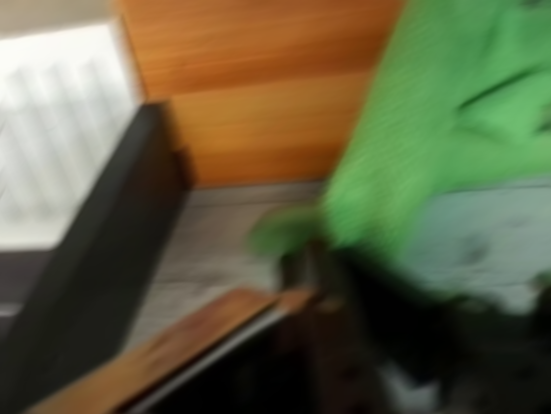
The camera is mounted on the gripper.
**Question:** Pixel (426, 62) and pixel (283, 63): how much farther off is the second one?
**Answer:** 73 millimetres

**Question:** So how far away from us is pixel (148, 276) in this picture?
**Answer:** 239 millimetres

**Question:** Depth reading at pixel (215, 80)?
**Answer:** 253 millimetres

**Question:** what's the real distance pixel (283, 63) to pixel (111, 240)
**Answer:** 97 millimetres

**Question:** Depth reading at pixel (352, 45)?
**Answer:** 233 millimetres

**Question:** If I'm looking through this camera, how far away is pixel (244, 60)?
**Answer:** 246 millimetres

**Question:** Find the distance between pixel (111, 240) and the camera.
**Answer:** 216 millimetres

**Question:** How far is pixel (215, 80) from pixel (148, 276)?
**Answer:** 86 millimetres

